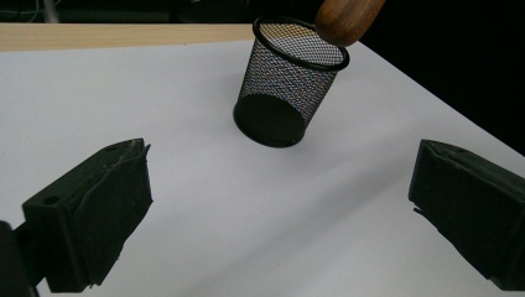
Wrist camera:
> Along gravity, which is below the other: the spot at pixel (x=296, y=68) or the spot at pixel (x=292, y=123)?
The spot at pixel (x=292, y=123)
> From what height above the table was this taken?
186 millimetres
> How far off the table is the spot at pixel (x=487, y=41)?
96 millimetres
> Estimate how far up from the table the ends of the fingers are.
111 millimetres
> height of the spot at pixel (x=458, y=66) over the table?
38 millimetres
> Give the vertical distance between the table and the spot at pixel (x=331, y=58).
86 millimetres
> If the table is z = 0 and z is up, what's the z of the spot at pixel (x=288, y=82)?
75 millimetres
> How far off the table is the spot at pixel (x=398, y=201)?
0 millimetres
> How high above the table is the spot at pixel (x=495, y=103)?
21 millimetres
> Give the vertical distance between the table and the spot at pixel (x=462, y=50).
65 millimetres
